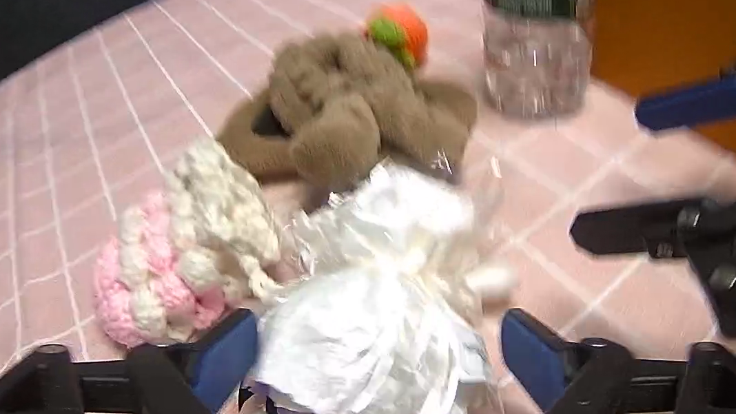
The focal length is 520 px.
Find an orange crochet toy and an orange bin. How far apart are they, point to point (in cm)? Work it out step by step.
Orange crochet toy: at (401, 33), depth ≈ 29.5 cm
Orange bin: at (694, 26), depth ≈ 21.5 cm
Offset in the image plane ≈ 14.6 cm
Depth offset = 29.5 - 21.5 = 8.0 cm
Total distance = √(offset in the image plane² + depth offset²) = √(14.6² + 8.0²) = 16.6 cm
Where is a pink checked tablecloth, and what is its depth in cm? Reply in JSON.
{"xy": [32, 150], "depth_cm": 33.7}
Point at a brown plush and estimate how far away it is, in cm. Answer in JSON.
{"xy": [349, 109], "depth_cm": 21.0}
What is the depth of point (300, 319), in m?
0.140
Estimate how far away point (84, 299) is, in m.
0.221
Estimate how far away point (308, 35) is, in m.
0.384
